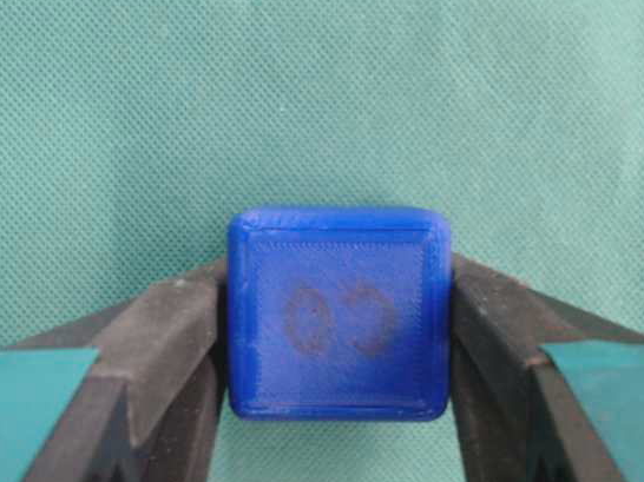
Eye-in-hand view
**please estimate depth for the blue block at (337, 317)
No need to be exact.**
13 centimeters

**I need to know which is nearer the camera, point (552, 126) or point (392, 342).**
Point (392, 342)

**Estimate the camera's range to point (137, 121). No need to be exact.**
17 centimeters

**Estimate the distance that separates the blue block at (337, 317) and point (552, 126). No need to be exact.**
8 centimeters

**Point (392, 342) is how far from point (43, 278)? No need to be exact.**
9 centimeters

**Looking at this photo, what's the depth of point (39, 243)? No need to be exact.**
17 centimeters

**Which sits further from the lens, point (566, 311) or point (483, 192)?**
Point (483, 192)

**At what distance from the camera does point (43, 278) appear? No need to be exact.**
17 centimeters

